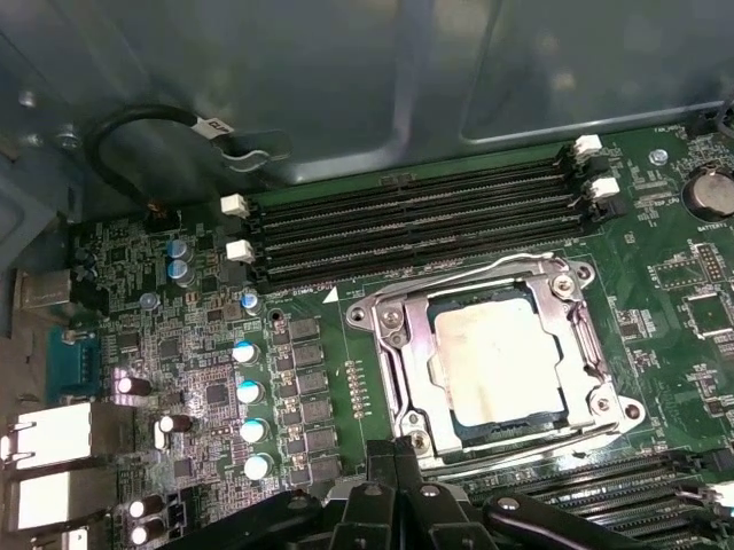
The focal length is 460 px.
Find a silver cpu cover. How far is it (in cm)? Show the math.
Position in the image: (490, 352)
Edges: (388, 404), (593, 330)
Span in the image = √((593 − 388)² + (404 − 330)²) = 218 px
True span ≈ 8.3 cm
Depth = focal length × true span / span in the image = 460 × 8.3 / 218 = 17.5 cm
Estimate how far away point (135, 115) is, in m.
0.141
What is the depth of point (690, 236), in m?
0.191
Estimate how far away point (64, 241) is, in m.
0.188
